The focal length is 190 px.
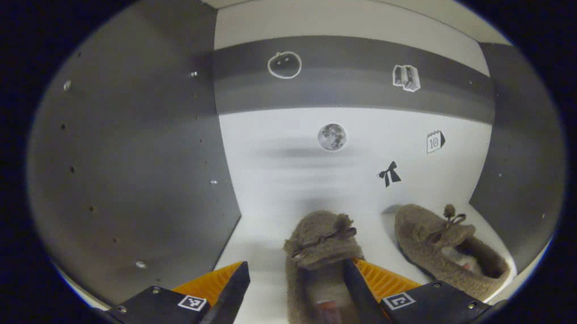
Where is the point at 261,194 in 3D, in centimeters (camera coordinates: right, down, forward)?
(-4.3, 5.8, 27.9)

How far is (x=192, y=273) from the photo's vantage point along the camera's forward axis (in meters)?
0.142

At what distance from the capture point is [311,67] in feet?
0.629

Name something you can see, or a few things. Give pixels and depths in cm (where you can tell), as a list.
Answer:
- dark band (347, 85)
- dark side panel (137, 165): 10.1 cm

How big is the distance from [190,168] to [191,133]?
4.2 cm

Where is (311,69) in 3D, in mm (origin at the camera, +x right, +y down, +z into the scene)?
(27, -128, 193)

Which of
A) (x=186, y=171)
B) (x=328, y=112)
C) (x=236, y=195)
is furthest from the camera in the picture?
(x=236, y=195)

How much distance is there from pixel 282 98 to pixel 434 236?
0.873 feet

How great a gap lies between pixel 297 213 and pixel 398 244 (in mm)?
176

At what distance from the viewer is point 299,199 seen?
0.276 m

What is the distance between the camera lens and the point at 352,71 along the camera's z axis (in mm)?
188

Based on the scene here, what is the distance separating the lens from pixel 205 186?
19.9 cm

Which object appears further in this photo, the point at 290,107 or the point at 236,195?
the point at 236,195

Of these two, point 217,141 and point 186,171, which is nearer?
point 186,171

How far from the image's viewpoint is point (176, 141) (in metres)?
0.149

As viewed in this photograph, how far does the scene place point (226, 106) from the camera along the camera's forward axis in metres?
0.222

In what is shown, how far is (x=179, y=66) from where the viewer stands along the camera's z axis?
0.435ft

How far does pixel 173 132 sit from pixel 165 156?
0.027 metres
